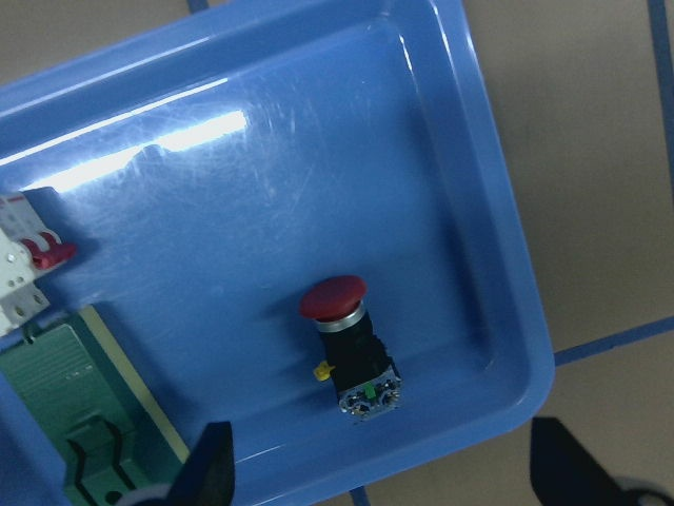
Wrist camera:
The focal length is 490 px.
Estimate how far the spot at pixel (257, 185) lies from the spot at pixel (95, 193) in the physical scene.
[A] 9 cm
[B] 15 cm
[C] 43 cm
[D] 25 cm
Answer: [A]
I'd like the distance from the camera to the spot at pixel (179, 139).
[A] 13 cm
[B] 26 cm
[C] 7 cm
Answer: [B]
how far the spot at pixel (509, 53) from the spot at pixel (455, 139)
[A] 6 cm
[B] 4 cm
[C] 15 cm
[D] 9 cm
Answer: [A]
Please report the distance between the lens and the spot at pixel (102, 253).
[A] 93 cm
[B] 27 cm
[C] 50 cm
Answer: [B]
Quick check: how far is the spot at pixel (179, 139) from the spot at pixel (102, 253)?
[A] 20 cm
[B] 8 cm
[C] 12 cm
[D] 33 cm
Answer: [B]
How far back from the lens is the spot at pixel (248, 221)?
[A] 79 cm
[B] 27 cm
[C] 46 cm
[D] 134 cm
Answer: [B]
